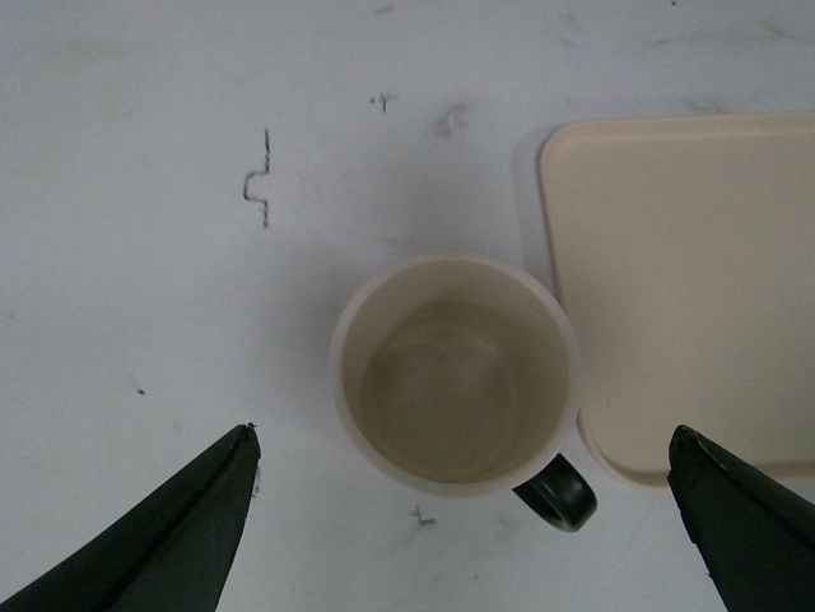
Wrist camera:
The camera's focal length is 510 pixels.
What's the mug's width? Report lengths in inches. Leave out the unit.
3.8

